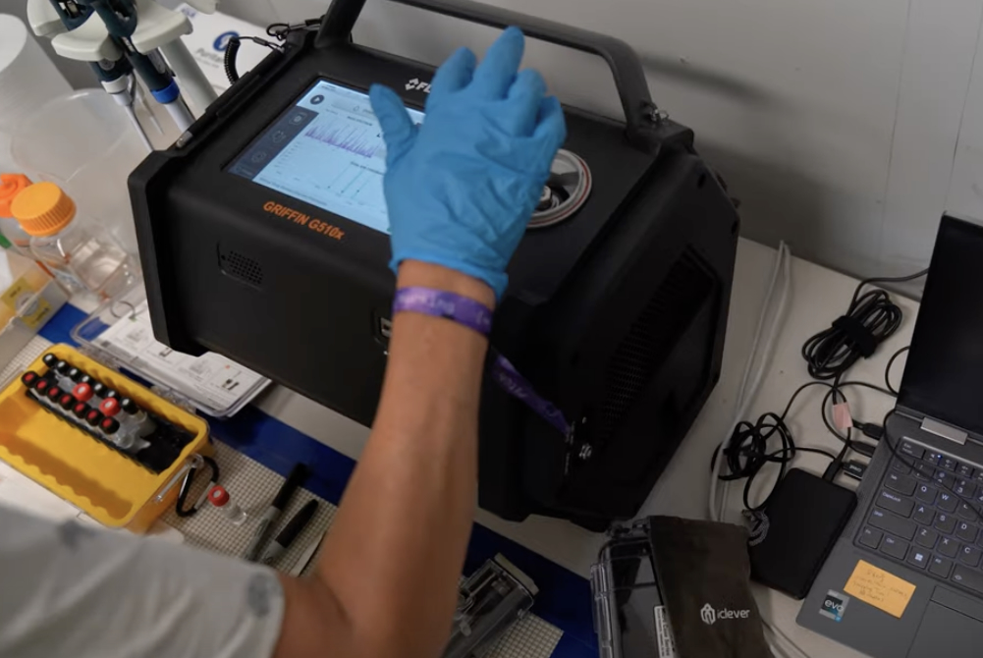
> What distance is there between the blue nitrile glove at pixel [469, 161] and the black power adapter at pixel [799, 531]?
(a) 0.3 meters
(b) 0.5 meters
b
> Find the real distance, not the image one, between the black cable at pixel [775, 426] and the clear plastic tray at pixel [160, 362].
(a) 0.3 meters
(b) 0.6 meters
b
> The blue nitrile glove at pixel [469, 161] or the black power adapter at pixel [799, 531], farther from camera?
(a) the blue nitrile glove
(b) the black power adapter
b
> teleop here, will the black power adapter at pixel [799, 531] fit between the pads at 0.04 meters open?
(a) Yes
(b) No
b
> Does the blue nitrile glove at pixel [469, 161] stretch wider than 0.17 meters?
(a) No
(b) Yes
a
